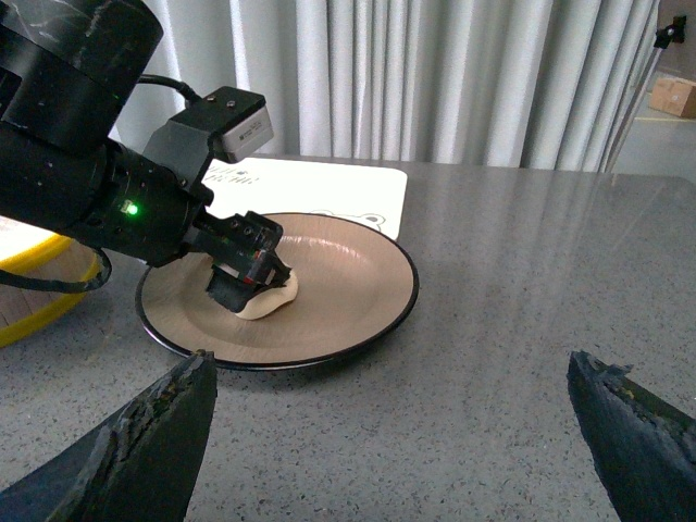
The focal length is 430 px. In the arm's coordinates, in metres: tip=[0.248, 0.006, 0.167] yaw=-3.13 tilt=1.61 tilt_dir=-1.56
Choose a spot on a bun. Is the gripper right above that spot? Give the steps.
Bun: at (270, 299)
Spot straight below the gripper: below the picture
Offset right in the picture ≈ -0.072 m
Offset up in the picture ≈ 0.208 m
Picture right, in the arm's axes = (cos(yaw), sin(yaw)) = (cos(-3.13), sin(-3.13)) = (-1.000, -0.012)
Picture up, in the arm's axes = (-sin(yaw), cos(yaw)) = (0.012, -1.000)
Move = offset right × picture right + offset up × picture up = -0.072 × (-1.000, -0.012) + 0.208 × (0.012, -1.000) = (0.074, -0.207) m
New position = tip + move = (0.248, 0.006) + (0.074, -0.207) = (0.322, -0.201) m
Distance to move = √(0.074² + (-0.207)²) = 0.220 m
Lined up (within 0.02 m)? 0.220 ≥ 0.02, so no
